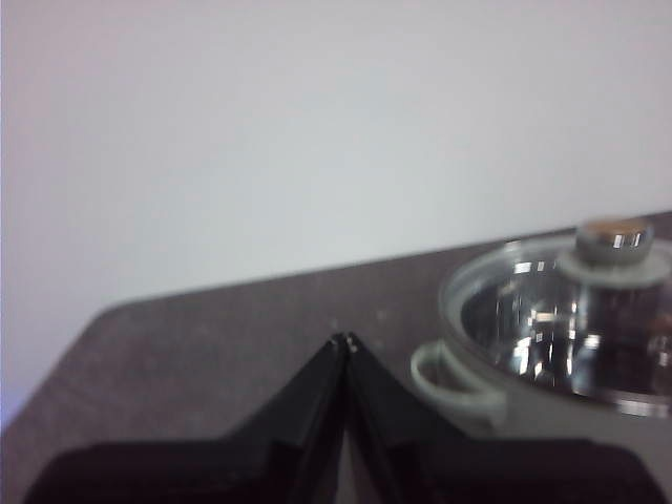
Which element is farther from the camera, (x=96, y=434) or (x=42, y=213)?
(x=42, y=213)

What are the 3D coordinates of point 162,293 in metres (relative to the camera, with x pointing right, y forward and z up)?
(-0.319, 0.840, -0.072)

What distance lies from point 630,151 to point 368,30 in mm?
517

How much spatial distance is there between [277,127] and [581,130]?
0.52 meters

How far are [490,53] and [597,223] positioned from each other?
0.52m

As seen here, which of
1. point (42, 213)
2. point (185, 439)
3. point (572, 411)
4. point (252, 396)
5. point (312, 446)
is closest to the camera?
point (312, 446)

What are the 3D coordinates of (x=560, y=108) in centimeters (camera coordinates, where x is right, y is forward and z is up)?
(36.7, 81.3, 24.4)

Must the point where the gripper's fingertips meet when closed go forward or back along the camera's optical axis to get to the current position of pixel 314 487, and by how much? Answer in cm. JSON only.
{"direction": "back", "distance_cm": 4.5}

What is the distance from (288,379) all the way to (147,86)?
491mm

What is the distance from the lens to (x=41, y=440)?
0.51 metres

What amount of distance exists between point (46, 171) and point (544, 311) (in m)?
0.74

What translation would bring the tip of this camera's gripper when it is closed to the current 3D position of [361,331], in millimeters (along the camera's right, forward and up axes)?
(24, 496, -77)

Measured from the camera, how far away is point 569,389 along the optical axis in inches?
10.38

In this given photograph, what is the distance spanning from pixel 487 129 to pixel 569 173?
0.589 ft

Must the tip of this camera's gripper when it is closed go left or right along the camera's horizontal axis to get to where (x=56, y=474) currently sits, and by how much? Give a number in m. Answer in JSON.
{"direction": "left", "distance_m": 0.032}

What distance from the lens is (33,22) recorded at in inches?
26.56

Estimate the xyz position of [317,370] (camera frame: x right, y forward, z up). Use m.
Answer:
(-0.006, 0.106, -0.026)

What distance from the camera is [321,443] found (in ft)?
0.31

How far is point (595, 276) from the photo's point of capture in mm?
323

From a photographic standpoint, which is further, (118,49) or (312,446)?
(118,49)

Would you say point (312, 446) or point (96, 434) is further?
point (96, 434)

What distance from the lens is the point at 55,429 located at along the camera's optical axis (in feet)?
1.71

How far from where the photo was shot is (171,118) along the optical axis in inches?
29.26

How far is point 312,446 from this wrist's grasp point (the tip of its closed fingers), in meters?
0.05

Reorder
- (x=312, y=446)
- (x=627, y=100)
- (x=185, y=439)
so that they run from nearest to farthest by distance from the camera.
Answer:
(x=312, y=446) < (x=185, y=439) < (x=627, y=100)

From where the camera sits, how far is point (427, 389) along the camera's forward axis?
304 mm

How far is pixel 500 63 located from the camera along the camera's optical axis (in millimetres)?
773
